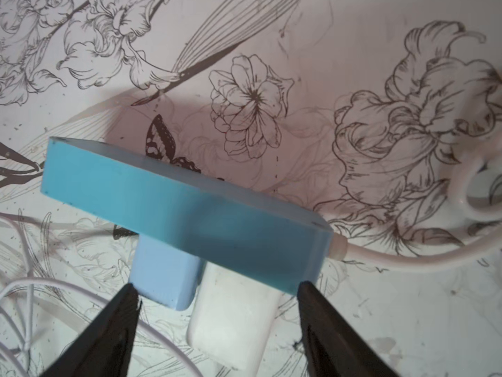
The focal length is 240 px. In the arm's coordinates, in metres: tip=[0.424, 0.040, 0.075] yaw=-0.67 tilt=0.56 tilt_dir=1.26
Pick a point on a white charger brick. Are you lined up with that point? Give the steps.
White charger brick: pixel (232, 324)
Where the gripper would land: (226, 277)
Offset right in the image ~ 0.000 m
Offset up in the image ~ -0.033 m
Image right, in the arm's axes = (cos(yaw), sin(yaw)) = (cos(-0.67), sin(-0.67)) = (0.784, -0.621)
Image up, in the arm's axes = (-sin(yaw), cos(yaw)) = (0.621, 0.784)
Move = offset right * image right + offset up * image up = 0.000 * (0.784, -0.621) + (-0.033) * (0.621, 0.784) = (-0.020, -0.026) m
New position = tip + move = (0.424, 0.040) + (-0.020, -0.026) = (0.404, 0.014) m
Length of the move = sqrt((-0.020)**2 + (-0.026)**2) = 0.033 m
Lined up (within 0.02 m)? 0.033 >= 0.02, so no
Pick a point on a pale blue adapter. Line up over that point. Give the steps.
Pale blue adapter: pixel (163, 276)
Where the gripper would land: (226, 277)
Offset right in the image ~ -0.043 m
Offset up in the image ~ -0.012 m
Image right, in the arm's axes = (cos(yaw), sin(yaw)) = (cos(-0.67), sin(-0.67)) = (0.784, -0.621)
Image up, in the arm's axes = (-sin(yaw), cos(yaw)) = (0.621, 0.784)
Move = offset right * image right + offset up * image up = -0.043 * (0.784, -0.621) + (-0.012) * (0.621, 0.784) = (-0.041, 0.017) m
New position = tip + move = (0.424, 0.040) + (-0.041, 0.017) = (0.383, 0.057) m
Length of the move = sqrt((-0.041)**2 + 0.017**2) = 0.044 m
Lined up before the move (within 0.02 m)? 0.044 >= 0.02, so no
